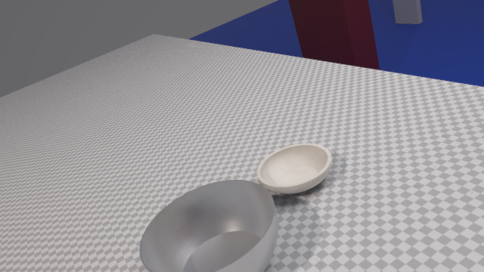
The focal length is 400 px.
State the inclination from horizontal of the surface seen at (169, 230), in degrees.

73 degrees

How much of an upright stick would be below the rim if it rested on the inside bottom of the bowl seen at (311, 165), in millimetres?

19 mm

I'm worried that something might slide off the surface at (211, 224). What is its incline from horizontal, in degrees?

56 degrees

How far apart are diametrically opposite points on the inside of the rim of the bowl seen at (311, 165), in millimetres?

76 mm

